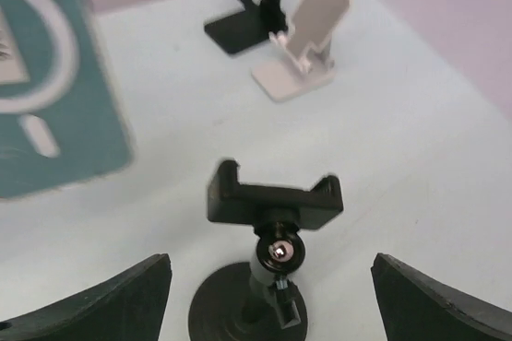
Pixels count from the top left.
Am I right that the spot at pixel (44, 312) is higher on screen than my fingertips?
no

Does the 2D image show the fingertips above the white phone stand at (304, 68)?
no

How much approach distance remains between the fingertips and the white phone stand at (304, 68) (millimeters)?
362

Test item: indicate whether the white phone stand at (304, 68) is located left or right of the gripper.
right

